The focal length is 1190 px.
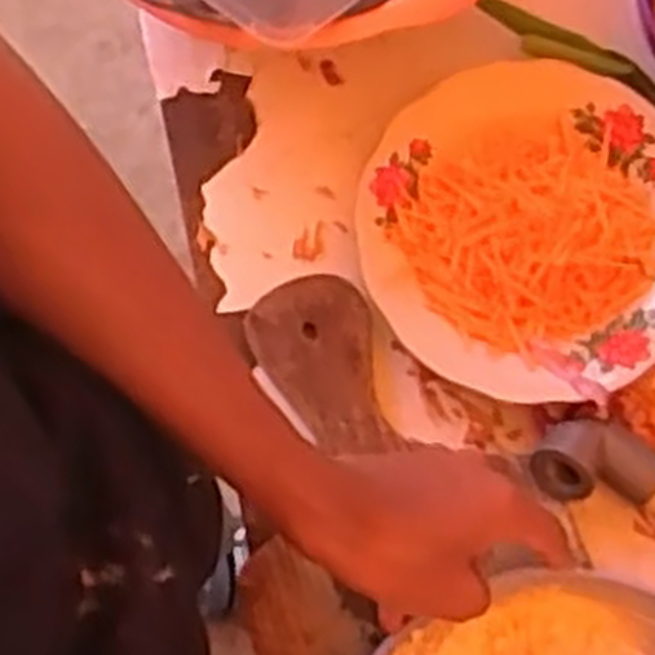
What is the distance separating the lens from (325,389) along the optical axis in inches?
24.54

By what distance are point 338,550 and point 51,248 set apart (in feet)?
0.569

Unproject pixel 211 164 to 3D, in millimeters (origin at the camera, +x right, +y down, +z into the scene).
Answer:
(-64, -91, 660)

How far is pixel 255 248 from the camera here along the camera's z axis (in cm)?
64.9

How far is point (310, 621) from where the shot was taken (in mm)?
590

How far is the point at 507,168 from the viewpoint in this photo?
2.089ft

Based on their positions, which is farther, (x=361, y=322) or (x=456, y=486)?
(x=361, y=322)

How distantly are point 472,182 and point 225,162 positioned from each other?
0.137m

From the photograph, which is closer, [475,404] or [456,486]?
[456,486]

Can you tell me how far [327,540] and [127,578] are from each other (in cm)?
9.7

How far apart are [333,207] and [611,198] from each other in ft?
0.490

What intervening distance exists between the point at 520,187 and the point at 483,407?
117mm

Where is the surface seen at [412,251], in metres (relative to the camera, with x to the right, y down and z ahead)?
(0.044, -0.040, 0.626)

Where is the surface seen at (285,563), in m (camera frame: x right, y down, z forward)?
(-0.020, 0.114, 0.599)

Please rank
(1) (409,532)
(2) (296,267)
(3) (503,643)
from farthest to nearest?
(2) (296,267) > (3) (503,643) > (1) (409,532)

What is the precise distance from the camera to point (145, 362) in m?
0.411

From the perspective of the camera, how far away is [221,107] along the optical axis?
66.6cm

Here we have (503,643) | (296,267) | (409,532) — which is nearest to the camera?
(409,532)

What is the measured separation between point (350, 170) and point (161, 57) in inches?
4.91

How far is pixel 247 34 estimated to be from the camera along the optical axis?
0.573 meters

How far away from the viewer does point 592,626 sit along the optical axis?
57.5 centimetres

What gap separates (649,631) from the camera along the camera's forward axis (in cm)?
58.5

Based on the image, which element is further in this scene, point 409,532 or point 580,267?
point 580,267
